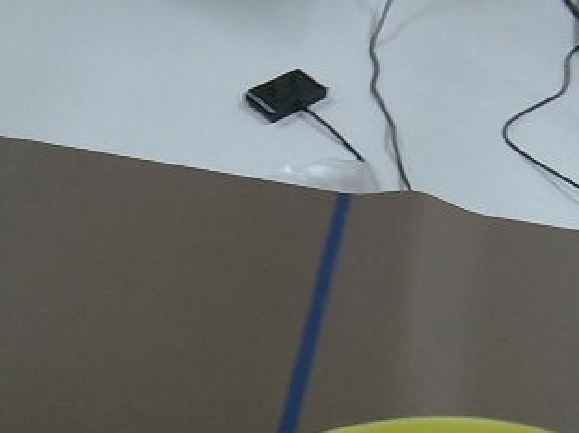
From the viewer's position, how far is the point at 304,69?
81.2 centimetres

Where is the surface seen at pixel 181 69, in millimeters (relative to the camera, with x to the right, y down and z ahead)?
(-93, -128, 784)

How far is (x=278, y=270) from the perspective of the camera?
52.9cm

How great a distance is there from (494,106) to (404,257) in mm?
287

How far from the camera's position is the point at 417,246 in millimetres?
560

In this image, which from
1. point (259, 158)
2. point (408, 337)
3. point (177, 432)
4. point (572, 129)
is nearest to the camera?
point (177, 432)

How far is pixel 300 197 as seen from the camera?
589mm

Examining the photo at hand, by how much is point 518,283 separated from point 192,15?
469mm

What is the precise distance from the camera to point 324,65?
0.819 m

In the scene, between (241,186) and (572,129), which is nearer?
(241,186)

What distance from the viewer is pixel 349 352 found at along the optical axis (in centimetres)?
48.6

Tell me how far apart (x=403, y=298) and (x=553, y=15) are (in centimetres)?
50.2

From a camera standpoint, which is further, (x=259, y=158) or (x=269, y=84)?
(x=269, y=84)

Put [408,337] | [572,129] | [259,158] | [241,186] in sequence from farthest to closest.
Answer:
1. [572,129]
2. [259,158]
3. [241,186]
4. [408,337]

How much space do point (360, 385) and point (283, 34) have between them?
0.474 meters

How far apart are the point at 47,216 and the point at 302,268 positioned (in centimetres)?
15.9

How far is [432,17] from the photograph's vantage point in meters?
0.891

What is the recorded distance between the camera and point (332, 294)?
518 mm

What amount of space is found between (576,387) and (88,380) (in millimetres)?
270

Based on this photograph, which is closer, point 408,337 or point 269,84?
point 408,337

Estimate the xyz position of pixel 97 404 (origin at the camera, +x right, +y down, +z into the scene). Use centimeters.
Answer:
(-9.8, 9.7, 44.8)

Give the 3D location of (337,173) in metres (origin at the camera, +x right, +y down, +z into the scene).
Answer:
(0.036, -0.031, 0.640)

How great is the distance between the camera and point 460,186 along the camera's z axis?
25.33 inches
